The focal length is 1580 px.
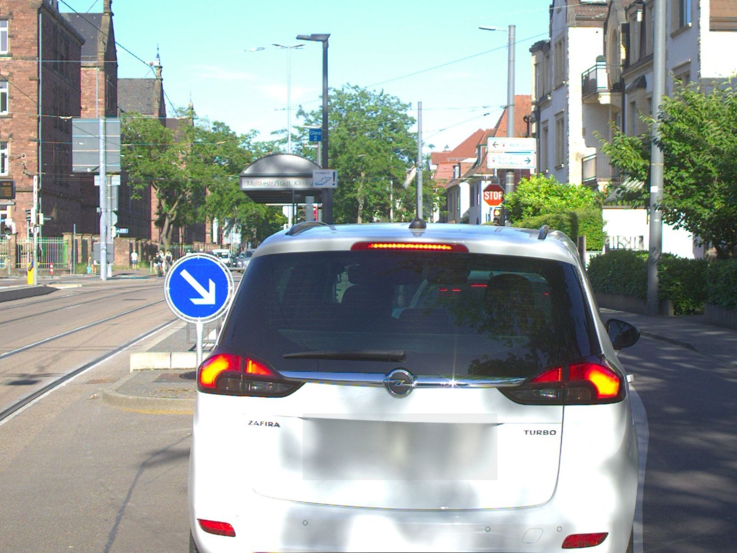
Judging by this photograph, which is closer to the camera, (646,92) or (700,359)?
(700,359)

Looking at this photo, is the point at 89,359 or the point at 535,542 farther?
the point at 89,359

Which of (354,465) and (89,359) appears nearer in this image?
(354,465)

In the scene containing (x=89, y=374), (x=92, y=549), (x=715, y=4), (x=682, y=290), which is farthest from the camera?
(x=715, y=4)

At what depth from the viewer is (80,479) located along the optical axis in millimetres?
10563

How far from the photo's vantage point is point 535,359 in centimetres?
572

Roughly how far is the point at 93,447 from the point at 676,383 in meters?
8.70

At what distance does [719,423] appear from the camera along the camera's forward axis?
1444 cm

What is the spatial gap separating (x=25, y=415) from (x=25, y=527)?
19.8ft

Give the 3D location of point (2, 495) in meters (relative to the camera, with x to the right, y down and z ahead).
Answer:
(-2.26, 1.34, 9.79)

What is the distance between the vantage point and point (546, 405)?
575 centimetres

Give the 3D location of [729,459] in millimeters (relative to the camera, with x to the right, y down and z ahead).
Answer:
(2746, 1383, 11952)

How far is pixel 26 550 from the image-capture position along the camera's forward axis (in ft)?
26.5

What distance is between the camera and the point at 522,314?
587cm

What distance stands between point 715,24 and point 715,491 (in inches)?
1604

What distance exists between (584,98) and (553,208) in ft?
35.1

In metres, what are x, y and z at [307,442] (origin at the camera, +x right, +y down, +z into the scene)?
(-0.23, 0.61, 5.90)

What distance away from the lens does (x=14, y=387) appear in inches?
683

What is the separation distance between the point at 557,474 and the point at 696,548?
2906 millimetres

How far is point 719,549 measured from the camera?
8.34 m

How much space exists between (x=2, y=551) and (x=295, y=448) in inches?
106

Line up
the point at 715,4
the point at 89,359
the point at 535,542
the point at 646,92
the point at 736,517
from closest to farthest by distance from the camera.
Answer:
the point at 535,542 → the point at 736,517 → the point at 89,359 → the point at 715,4 → the point at 646,92

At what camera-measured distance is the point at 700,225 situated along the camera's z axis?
37.3m
